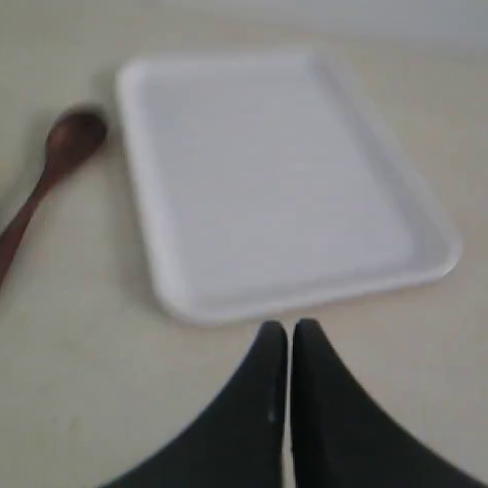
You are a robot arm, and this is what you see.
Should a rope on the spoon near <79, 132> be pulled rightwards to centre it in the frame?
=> yes
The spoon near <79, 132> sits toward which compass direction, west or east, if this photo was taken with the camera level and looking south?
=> east
